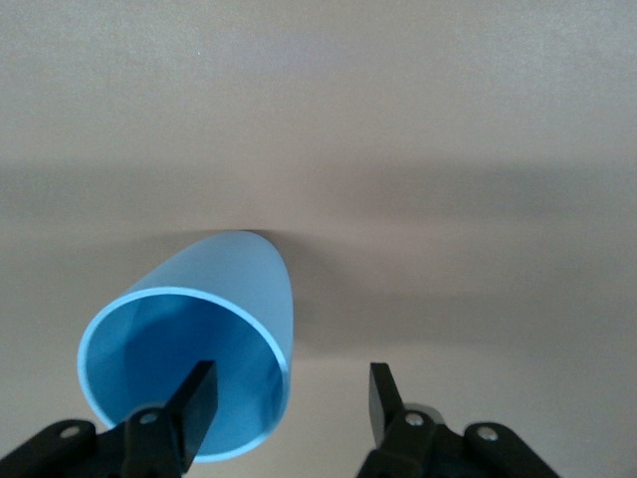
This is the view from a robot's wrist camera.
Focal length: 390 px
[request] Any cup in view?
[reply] Yes
